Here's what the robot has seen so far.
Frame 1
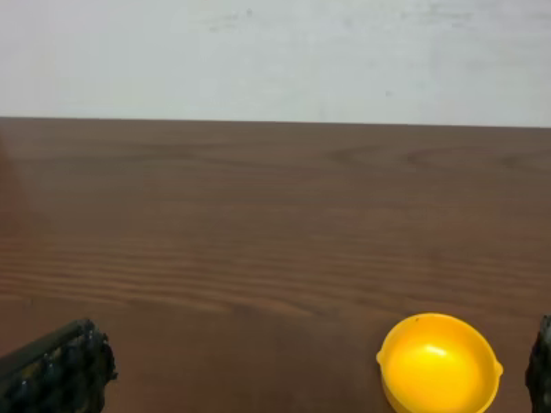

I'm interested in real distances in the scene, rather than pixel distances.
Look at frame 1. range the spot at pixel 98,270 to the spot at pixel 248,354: 15.6 cm
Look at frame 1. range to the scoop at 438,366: 26.2 cm
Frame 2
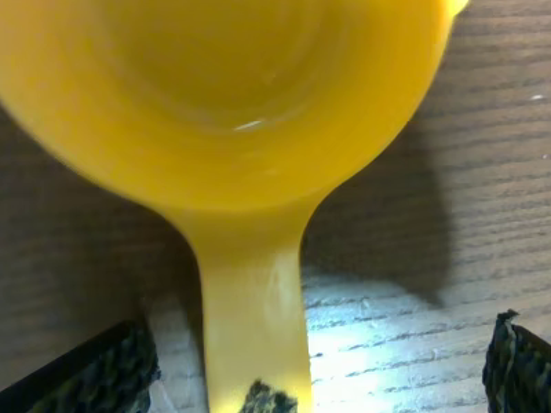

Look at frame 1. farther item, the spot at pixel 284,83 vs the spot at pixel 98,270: the spot at pixel 284,83
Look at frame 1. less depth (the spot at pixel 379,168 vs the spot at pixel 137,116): the spot at pixel 379,168
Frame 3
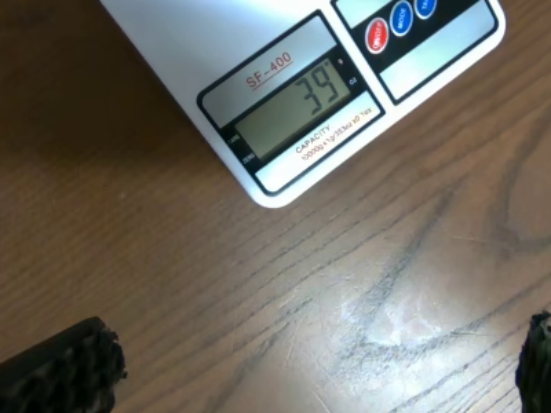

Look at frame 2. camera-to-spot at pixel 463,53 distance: 9.4 cm
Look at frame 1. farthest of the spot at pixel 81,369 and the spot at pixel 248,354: the spot at pixel 248,354
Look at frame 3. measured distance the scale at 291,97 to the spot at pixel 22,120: 12.1 cm
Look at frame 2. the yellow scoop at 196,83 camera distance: 8.8 cm
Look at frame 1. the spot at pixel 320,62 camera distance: 56.3 cm
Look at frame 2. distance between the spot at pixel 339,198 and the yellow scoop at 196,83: 3.8 cm
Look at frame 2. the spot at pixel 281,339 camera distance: 8.3 cm
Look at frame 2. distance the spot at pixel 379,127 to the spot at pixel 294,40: 3.1 cm
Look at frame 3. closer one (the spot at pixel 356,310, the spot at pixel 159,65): the spot at pixel 159,65
